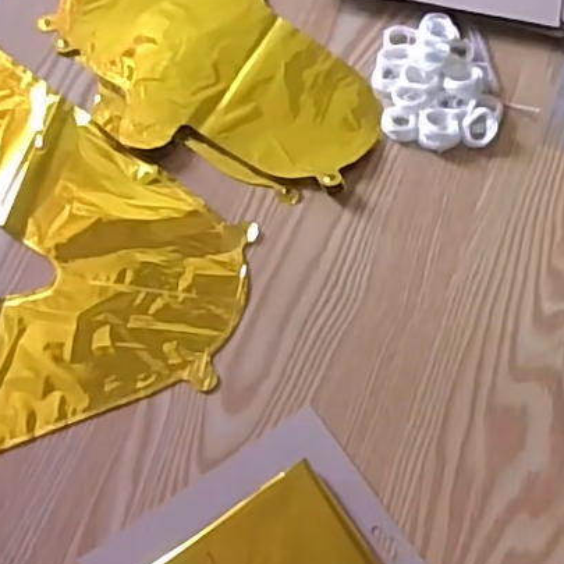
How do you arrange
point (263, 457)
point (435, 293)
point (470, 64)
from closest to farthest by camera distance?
point (263, 457), point (435, 293), point (470, 64)

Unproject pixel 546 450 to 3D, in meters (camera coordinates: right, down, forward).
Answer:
(0.164, 0.105, 0.482)

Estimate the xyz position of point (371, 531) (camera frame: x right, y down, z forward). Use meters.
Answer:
(0.053, 0.148, 0.460)

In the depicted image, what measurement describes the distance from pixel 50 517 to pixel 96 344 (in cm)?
10.9

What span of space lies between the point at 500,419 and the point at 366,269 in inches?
5.16

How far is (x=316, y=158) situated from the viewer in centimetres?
56.1

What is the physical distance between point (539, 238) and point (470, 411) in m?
0.14

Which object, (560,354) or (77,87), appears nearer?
(560,354)

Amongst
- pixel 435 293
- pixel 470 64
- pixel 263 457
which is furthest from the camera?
pixel 470 64

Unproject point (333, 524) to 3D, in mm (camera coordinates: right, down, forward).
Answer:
(30, 142, 454)

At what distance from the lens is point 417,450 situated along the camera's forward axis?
0.48m

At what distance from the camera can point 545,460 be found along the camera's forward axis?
0.48 m

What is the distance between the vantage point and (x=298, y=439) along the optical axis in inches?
18.98

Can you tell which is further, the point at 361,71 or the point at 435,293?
the point at 361,71

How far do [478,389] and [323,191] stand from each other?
6.74 inches

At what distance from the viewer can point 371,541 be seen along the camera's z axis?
0.46 meters

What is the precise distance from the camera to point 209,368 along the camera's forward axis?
0.50 m

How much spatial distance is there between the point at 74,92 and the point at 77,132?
39mm

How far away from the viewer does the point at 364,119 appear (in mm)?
577

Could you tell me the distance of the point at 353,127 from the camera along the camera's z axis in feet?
1.88

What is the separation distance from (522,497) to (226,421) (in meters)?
0.19

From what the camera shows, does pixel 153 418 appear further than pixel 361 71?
No

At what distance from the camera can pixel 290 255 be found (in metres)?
0.54
